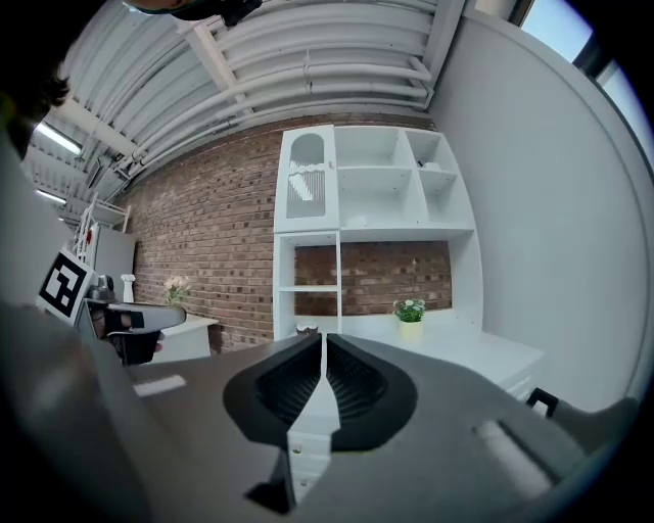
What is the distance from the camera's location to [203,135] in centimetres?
115.0

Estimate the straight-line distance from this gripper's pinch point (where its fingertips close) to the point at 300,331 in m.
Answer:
0.595

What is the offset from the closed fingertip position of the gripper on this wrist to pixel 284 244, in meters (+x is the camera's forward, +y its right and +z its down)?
(0.622, -0.190, -0.122)

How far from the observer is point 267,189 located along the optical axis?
104.6 cm

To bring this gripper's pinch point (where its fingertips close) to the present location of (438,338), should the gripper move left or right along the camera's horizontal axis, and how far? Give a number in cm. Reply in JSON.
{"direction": "right", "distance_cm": 52.1}

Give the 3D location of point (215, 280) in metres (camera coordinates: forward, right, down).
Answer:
(0.997, -0.818, 0.160)

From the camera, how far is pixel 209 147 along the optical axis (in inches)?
46.94

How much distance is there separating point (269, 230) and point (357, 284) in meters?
0.678

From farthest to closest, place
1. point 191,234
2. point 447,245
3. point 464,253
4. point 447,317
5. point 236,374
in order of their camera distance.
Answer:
point 191,234, point 447,245, point 447,317, point 464,253, point 236,374

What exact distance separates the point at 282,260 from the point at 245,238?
1.649 feet

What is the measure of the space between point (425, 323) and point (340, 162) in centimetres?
111.8

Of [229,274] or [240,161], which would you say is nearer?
[229,274]

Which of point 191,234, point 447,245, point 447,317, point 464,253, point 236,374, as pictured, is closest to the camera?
point 236,374

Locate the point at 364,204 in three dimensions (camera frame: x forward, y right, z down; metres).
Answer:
(0.895, 0.236, -0.330)

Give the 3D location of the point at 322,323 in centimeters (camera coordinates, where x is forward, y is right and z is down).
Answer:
(82.3, -1.7, 36.0)

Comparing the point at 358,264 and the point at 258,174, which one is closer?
the point at 358,264

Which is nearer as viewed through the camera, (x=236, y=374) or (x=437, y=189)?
(x=236, y=374)

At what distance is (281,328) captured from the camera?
2.112ft

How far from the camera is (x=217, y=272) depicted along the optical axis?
39.50 inches

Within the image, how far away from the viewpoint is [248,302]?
3.139 ft

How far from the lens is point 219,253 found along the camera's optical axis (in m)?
1.019

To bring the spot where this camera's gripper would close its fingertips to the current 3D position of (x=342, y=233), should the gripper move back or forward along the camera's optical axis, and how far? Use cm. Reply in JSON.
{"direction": "forward", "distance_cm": 58.3}

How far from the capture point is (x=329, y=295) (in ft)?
3.007

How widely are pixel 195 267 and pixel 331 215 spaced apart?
116.8cm

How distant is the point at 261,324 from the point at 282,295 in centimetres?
43.5

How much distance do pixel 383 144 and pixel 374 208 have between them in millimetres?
421

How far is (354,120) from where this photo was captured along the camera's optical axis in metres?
1.073
